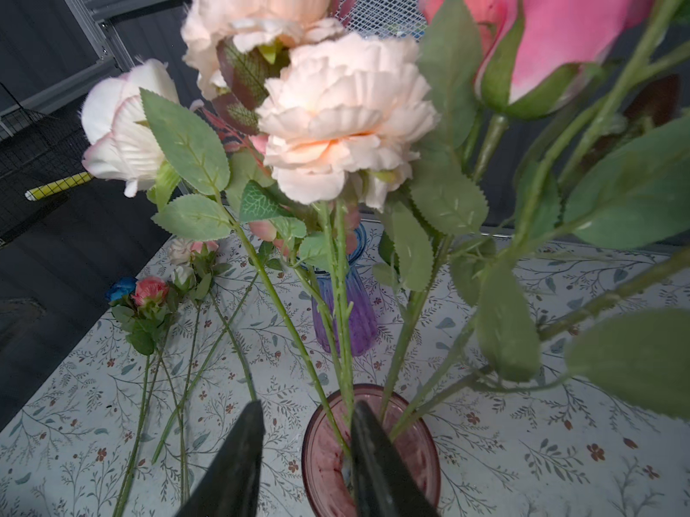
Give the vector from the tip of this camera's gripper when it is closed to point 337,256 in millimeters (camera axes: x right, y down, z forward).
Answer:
(8, -49, 67)

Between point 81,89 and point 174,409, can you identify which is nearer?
point 174,409

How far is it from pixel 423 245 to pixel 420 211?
0.018 meters

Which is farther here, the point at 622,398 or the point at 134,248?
the point at 134,248

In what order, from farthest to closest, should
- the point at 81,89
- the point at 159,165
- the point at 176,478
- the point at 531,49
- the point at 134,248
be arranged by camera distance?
the point at 134,248, the point at 81,89, the point at 176,478, the point at 159,165, the point at 531,49

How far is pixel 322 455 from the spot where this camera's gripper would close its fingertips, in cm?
17.4

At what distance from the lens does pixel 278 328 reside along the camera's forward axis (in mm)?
541

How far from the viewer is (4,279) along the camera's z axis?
1.570 feet

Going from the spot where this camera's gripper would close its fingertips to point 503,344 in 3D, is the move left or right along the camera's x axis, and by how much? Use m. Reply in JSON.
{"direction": "right", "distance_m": 0.083}

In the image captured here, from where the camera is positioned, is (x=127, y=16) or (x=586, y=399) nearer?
(x=586, y=399)

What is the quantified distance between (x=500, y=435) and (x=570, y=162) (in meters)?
0.389

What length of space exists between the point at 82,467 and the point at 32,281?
0.366 m

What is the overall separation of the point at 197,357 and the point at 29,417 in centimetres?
33.8

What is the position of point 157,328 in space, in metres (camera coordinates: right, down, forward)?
(-0.374, 0.130, 0.535)

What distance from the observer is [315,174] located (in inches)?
4.43

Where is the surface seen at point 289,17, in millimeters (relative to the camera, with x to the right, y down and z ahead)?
(-23, -90, 112)

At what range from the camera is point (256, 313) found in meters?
0.569

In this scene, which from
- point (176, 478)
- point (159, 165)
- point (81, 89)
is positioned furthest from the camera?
point (81, 89)

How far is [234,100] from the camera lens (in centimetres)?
13.4

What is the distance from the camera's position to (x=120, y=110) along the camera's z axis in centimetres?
14.6

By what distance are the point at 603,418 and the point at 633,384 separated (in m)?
0.395

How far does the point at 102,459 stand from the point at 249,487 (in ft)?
1.870

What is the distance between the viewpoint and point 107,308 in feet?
2.212

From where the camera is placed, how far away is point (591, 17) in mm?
107

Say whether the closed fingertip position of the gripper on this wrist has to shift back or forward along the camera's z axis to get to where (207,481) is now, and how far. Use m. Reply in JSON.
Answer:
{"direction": "back", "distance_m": 0.034}

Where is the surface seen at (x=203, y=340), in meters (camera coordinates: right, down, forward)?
(-0.282, 0.151, 0.544)

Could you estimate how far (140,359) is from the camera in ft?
1.743
